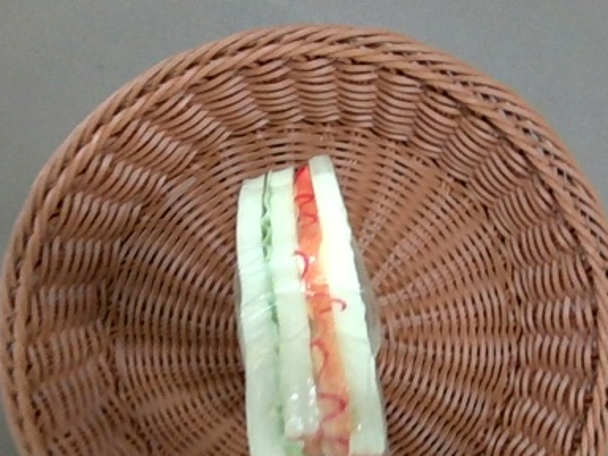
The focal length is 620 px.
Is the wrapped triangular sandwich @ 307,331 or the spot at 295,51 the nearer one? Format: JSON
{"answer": "wrapped triangular sandwich @ 307,331"}
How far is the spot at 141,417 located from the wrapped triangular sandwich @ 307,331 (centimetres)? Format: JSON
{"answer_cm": 14.6}
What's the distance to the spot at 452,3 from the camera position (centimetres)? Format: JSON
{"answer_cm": 32.6}
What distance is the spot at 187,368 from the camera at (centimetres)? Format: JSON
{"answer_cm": 32.0}
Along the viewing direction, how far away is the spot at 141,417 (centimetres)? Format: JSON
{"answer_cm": 32.4}
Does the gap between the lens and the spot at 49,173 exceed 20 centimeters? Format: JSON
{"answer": true}
